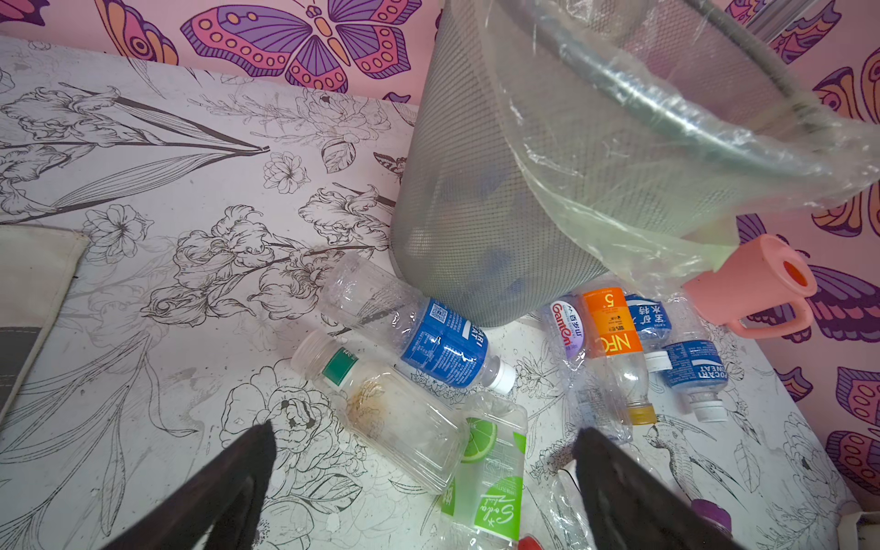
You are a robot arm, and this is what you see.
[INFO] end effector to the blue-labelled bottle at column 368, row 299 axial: 23.7 cm
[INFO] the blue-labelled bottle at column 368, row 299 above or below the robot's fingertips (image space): above
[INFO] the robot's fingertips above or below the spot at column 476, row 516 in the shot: above
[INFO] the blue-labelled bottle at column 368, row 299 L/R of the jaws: left
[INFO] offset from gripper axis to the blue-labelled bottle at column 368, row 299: left 6.5 cm, down 9.8 cm
